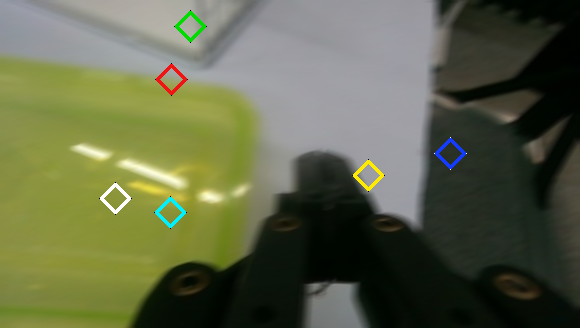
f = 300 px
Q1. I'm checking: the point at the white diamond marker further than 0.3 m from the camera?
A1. Nope.

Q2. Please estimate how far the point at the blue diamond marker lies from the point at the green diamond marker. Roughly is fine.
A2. Around 1.04 m, point to point.

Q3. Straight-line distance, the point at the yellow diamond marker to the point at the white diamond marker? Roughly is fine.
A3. Roughly 0.15 m in a straight line.

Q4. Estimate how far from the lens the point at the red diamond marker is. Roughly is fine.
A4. That's 0.21 m.

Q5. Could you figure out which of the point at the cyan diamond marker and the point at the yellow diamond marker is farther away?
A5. That's the point at the yellow diamond marker.

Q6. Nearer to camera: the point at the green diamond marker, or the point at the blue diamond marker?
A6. Pretty sure it's the point at the green diamond marker.

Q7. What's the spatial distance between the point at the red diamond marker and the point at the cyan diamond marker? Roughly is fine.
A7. About 0.11 m.

